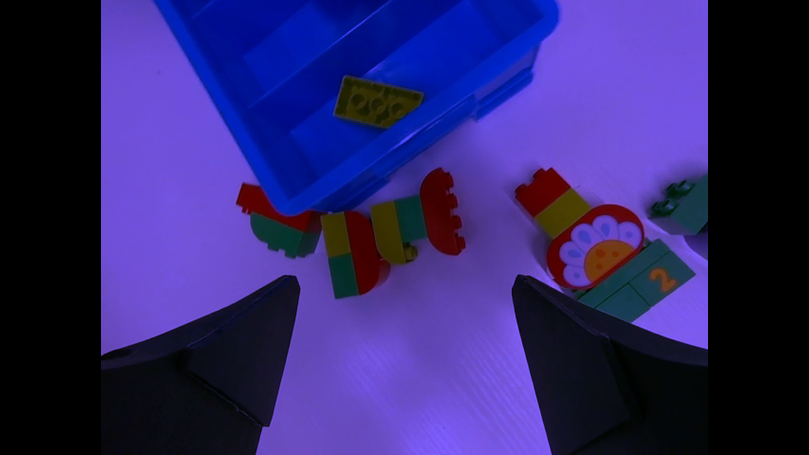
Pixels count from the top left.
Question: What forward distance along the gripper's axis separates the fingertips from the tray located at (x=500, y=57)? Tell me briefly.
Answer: The tray located at (x=500, y=57) is 0.127 meters ahead.

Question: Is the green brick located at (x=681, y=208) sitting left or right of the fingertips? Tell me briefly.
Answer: The green brick located at (x=681, y=208)? right.

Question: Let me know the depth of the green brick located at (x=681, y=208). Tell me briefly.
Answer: 0.233 meters or so.

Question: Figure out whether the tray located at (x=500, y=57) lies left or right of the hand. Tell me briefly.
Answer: Right for the tray located at (x=500, y=57).

